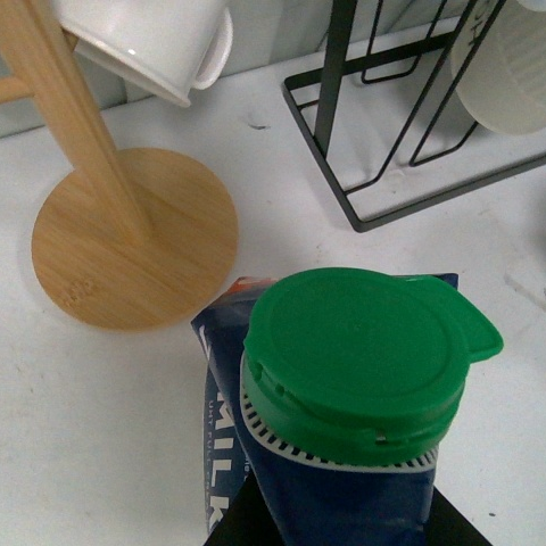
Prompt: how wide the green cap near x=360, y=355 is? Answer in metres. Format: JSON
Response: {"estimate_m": 0.030}

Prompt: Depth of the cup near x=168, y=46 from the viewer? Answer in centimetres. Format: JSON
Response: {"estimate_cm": 16.9}

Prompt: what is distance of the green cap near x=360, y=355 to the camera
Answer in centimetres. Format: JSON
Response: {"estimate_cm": 6.3}

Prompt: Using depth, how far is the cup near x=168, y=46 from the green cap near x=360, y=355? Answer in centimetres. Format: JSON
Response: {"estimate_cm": 15.3}

